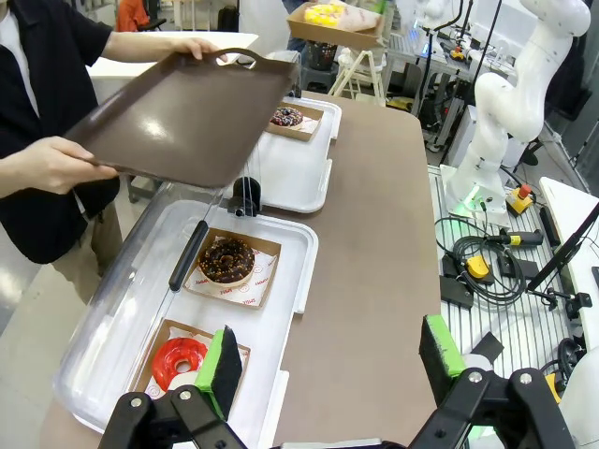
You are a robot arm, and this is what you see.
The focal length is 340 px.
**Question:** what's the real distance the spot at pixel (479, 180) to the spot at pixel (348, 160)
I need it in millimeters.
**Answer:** Somewhere around 413 mm.

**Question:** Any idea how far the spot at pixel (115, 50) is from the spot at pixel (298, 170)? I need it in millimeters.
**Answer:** It's about 519 mm.

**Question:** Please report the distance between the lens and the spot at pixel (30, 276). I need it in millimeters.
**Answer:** Estimated at 1447 mm.

